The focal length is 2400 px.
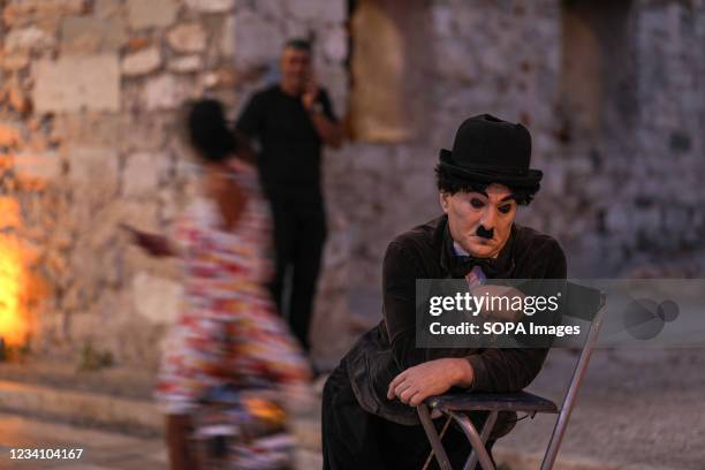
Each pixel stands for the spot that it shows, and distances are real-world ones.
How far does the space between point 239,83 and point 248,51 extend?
19 cm

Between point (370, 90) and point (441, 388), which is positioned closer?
point (441, 388)

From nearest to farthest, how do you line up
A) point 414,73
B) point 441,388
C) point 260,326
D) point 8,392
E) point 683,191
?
point 441,388, point 260,326, point 8,392, point 414,73, point 683,191

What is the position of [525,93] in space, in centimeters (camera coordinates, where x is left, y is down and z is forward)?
(-146, -119, 2022)

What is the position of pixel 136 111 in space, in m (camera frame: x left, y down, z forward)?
(1.29, -0.74, 14.34)

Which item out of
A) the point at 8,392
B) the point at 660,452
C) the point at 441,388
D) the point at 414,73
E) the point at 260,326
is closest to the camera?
the point at 441,388

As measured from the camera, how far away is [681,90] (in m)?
24.1

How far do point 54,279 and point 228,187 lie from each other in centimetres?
801

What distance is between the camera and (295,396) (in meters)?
7.21

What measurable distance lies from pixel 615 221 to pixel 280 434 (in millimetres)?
15452

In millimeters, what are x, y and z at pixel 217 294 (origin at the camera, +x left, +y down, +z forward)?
(401, 176, 7121)

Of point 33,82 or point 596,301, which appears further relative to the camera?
point 33,82

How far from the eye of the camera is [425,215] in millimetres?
18969

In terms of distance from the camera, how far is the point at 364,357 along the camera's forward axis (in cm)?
566

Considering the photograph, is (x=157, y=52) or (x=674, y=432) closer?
(x=674, y=432)

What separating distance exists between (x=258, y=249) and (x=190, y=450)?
65 cm

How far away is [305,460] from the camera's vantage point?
10414 millimetres

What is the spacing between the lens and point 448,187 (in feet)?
17.6

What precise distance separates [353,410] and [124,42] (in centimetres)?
902

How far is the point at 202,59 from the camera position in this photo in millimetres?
13656

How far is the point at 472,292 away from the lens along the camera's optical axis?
5289mm

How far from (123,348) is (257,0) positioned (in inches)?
89.6

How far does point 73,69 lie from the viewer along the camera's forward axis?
15.0 m
